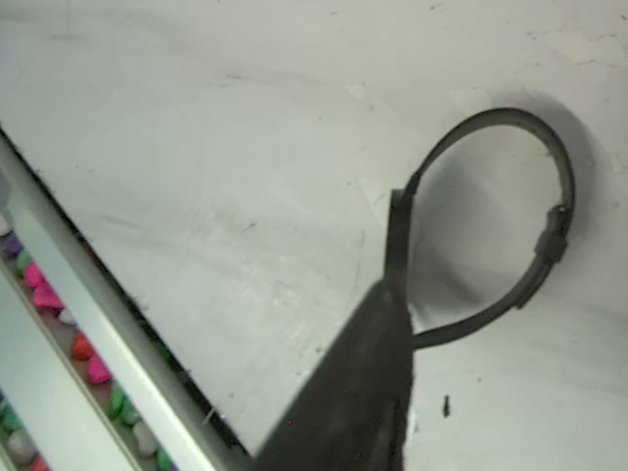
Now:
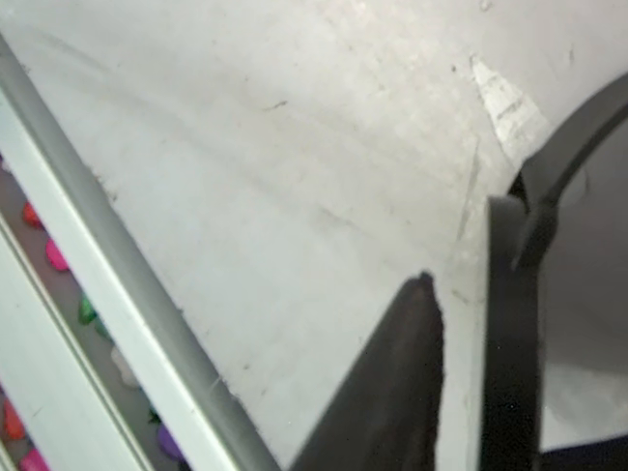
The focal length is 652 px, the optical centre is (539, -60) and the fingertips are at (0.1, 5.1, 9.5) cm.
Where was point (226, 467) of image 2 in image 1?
out of view
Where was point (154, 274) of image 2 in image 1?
[170, 353]
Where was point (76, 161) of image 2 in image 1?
[119, 295]
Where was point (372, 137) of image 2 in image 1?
[306, 232]
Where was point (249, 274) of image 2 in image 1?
[232, 336]
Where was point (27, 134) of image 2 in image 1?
[85, 290]
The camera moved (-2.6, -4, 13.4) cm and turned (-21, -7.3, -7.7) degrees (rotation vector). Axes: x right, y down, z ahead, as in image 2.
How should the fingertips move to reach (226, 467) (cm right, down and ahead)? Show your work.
In image 1: out of view, so can't triangulate
Depth by eye ≈ 13.4 cm
Right of the camera ≈ -6.4 cm
Down from the camera ≈ 10.1 cm
From the fingertips = (right, down, depth) - fingertips = (-6.4, 10.1, 13.4) - (0.1, 5.1, 9.5) = (-6.5, 5.0, 3.9) cm
Would closing now pinch that exact spot? no
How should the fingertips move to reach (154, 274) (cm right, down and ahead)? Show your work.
In image 1: (170, 353)
Lens distortion: small
With the camera's turn undone = (170, 353) rotated by (21, 7.3, 7.7) degrees = (283, 21)
Shift in y = 21 - 274 = -253 px
Pixels from centre = 21 - (-60) = 81 px
Depth = (focal length × move down - pixels from centre × move ahead) / shift = (652 × (-4) - 81 × 13.4) / (-253) = (-2608 - 1085.4) / (-253) = -3693.4 / (-253) = 14.6 cm
Right of the camera ≈ -8.6 cm
Down from the camera ≈ 7.0 cm
From the fingertips = (right, down, depth) - fingertips = (-8.6, 7.0, 14.6) - (0.1, 5.1, 9.5) = (-8.7, 1.9, 5.1) cm
Would closing now pinch that exact spot? no
